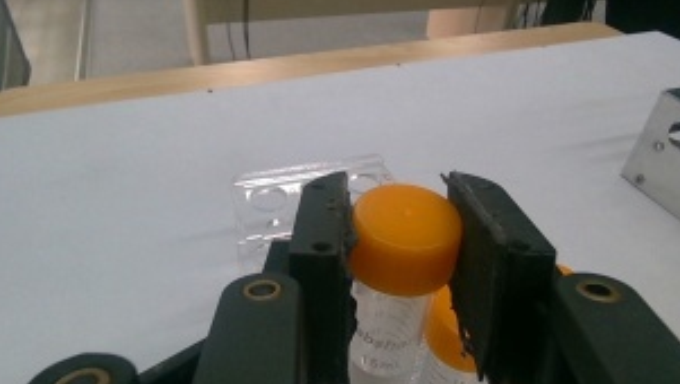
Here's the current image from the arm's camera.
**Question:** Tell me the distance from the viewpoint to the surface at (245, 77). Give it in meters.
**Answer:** 0.531m

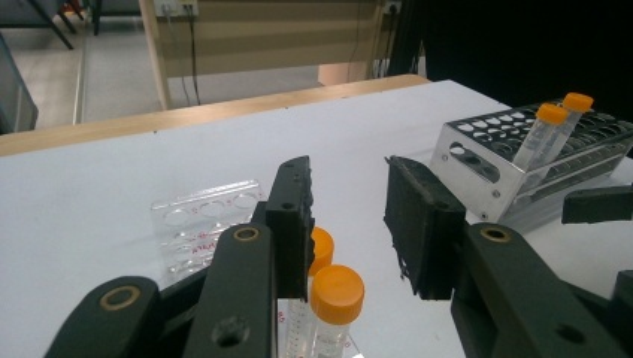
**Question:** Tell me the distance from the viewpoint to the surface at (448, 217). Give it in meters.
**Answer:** 0.075m

